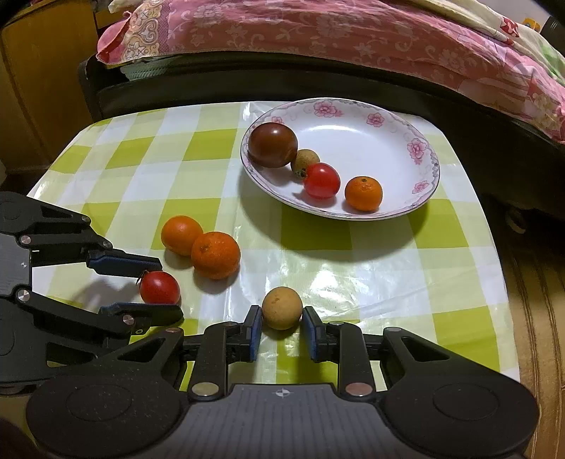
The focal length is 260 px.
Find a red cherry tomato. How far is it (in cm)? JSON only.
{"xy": [322, 182], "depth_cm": 19.7}
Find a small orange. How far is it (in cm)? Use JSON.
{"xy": [216, 254], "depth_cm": 16.9}
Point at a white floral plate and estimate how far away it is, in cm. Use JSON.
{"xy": [362, 139], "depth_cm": 25.9}
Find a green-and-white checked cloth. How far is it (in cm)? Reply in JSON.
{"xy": [424, 271], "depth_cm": 18.4}
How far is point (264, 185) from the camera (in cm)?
19.1
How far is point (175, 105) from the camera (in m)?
0.327
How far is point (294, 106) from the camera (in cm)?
26.1
